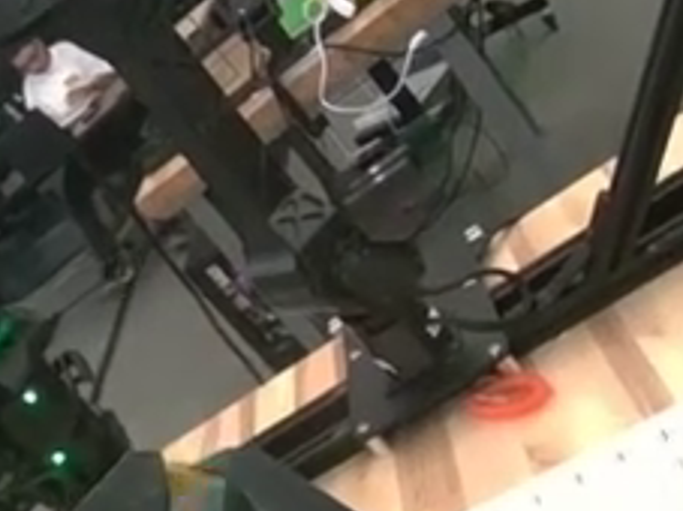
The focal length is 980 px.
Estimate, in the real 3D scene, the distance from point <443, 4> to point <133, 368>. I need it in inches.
About 85.9 inches.
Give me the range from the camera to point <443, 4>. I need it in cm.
About 186.4 centimeters.
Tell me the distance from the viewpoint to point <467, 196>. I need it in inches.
Around 109.3 inches.
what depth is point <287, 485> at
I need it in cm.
9.5 centimeters or so.
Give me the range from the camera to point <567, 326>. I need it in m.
That's 0.709 meters.
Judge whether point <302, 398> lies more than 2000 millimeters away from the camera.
No
